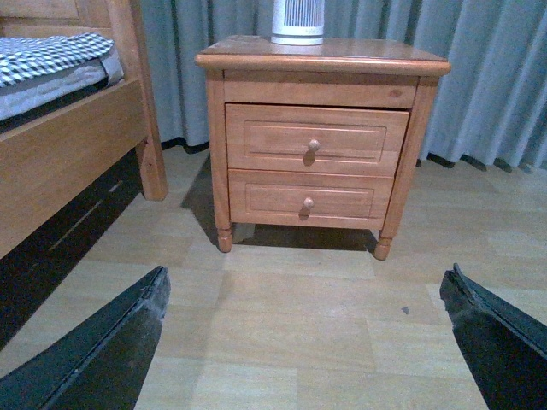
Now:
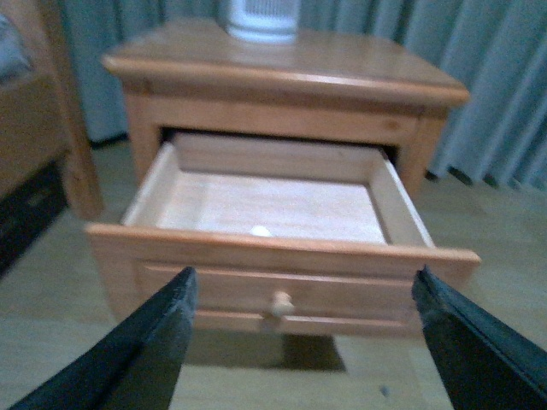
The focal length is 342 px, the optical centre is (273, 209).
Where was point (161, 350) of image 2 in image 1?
on the gripper
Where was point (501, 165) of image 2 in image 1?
[512, 153]
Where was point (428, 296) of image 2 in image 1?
on the gripper
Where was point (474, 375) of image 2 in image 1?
on the gripper
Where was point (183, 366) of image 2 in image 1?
on the gripper
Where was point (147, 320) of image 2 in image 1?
on the gripper
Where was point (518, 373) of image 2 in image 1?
on the gripper
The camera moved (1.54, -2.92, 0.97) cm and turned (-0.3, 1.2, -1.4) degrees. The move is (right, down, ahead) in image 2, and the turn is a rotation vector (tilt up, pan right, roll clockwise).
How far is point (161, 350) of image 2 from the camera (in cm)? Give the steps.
In image 1: it moves with the camera, so can't triangulate
Depth: about 6.9 cm
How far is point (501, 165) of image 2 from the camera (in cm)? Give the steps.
In image 1: (512, 153)
Lens distortion: small
Corrected for the turn = (512, 153) rotated by (0.3, -1.2, 1.4) degrees = (503, 158)
Parallax in y = 158 - 165 = -7 px, too small to triangulate
Depth: about 127.2 cm
